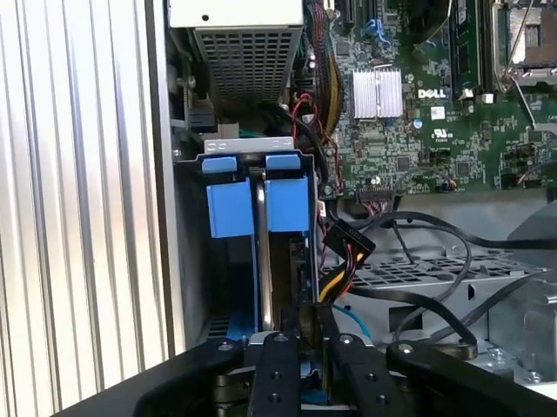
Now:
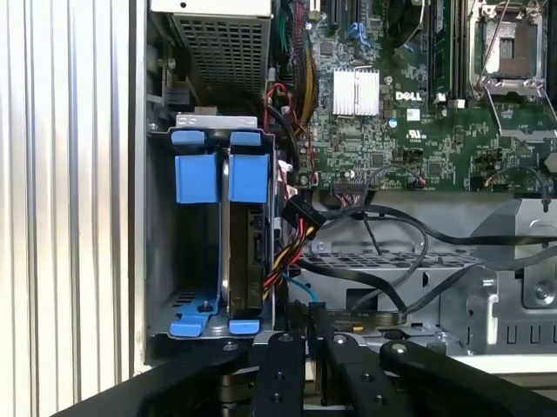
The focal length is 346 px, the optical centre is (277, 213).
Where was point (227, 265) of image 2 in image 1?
[269, 299]
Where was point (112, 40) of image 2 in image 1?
[114, 54]
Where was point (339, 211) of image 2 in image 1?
[368, 220]
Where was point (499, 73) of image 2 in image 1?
[526, 62]
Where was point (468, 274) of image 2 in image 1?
[523, 287]
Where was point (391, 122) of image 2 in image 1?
[415, 123]
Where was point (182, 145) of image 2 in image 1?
[213, 174]
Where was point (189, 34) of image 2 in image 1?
[209, 48]
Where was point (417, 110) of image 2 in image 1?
[441, 108]
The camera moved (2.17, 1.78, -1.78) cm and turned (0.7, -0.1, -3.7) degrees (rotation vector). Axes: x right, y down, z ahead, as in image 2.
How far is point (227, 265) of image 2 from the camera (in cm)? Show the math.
In image 1: (269, 299)
Lens distortion: small
With the camera's turn undone = (269, 299) rotated by (-0.7, 0.1, 3.7) degrees = (264, 303)
Parallax in y = 303 - 265 = 38 px
Pixels from centre = 303 - 213 = 90 px
Depth = (focal length × move down - pixels from centre × move ahead) / parallax = (346 × 1.78 - 90 × (-1.78)) / 38 = (615.88 - (-160.2)) / 38 = 776.08 / 38 = 20.4 cm
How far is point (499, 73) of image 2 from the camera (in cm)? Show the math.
In image 1: (526, 62)
Lens distortion: small
With the camera's turn undone = (526, 62) rotated by (-0.7, 0.1, 3.7) degrees = (535, 83)
Parallax in x = 535 - 499 = 36 px
Pixels from centre = 535 - 277 = 258 px
Depth = (focal length × move right - pixels from centre × move ahead) / parallax = (346 × 2.17 - 258 × (-1.78)) / 36 = (750.82 - (-459.24)) / 36 = 1210.06 / 36 = 33.6 cm
